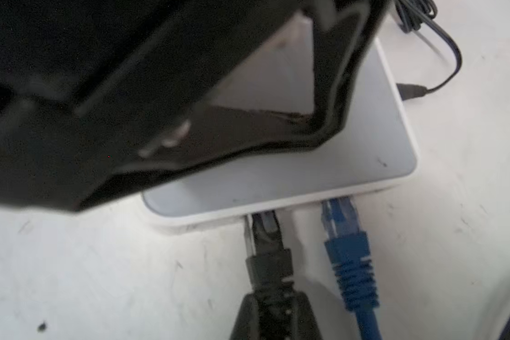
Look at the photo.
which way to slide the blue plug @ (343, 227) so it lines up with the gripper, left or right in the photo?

left

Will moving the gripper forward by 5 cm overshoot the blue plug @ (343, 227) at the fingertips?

yes

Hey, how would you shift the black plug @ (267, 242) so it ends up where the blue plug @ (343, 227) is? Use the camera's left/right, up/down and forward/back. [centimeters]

right: 3, up: 0, forward: 1

